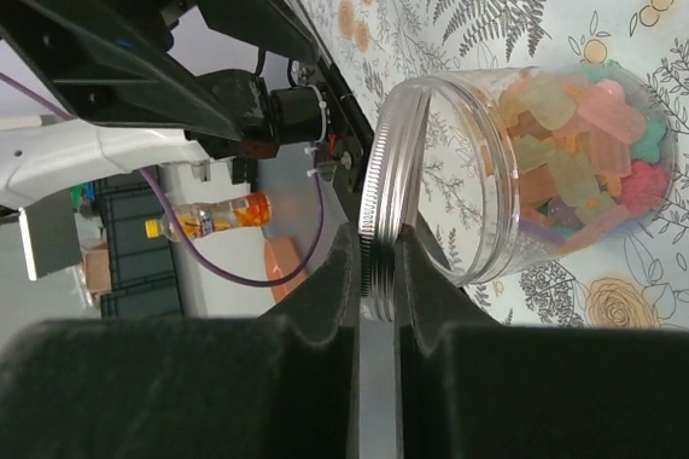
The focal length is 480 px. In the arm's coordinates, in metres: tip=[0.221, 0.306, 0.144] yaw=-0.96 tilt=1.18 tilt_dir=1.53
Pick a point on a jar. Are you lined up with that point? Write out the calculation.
Jar: at (546, 162)
Where the gripper would land if lowered straight down: (649, 179)
Error right in the picture ~ 0.008 m (measured parallel to the ground, though from here the point appears left of the landing spot)
Error up in the picture ~ 0.019 m
Picture right, in the arm's axes = (cos(yaw), sin(yaw)) = (cos(-0.96), sin(-0.96)) = (0.574, -0.819)
Picture up, in the arm's axes = (-sin(yaw), cos(yaw)) = (0.819, 0.574)
Move = error right * picture right + error up * picture up = 0.008 * (0.574, -0.819) + 0.019 * (0.819, 0.574) = (0.020, 0.004) m
Goal = tip + move = (0.221, 0.306) + (0.020, 0.004) = (0.241, 0.310) m
Length of the move = sqrt(0.020**2 + 0.004**2) = 0.02040 m
Lined up (within 0.02 m)? 0.02040 >= 0.02, so no
